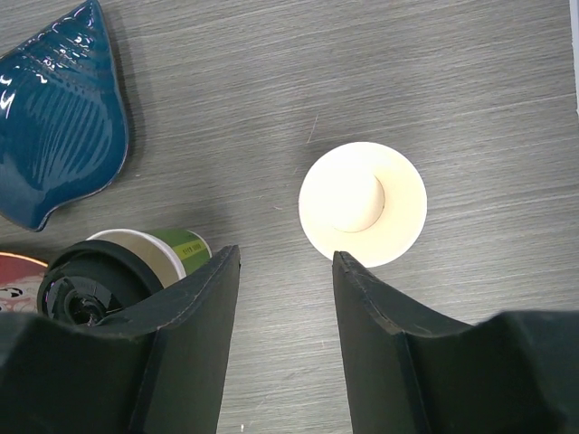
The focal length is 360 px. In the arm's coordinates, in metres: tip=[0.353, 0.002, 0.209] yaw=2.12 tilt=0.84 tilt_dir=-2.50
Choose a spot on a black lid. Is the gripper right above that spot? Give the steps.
Black lid: at (97, 278)
Spot straight below the gripper: (306, 226)
Offset right in the picture ≈ -0.118 m
Offset up in the picture ≈ -0.022 m
Picture right, in the arm's axes = (cos(yaw), sin(yaw)) = (cos(2.12), sin(2.12)) = (-0.522, 0.853)
Picture up, in the arm's axes = (-sin(yaw), cos(yaw)) = (-0.853, -0.522)
Move = offset right × picture right + offset up × picture up = -0.118 × (-0.522, 0.853) + (-0.022) × (-0.853, -0.522) = (0.080, -0.089) m
Target = tip + move = (0.353, 0.002) + (0.080, -0.089) = (0.433, -0.087) m
Distance to move = √(0.080² + (-0.089)²) = 0.120 m
Lined up (within 0.02 m)? 0.120 ≥ 0.02, so no
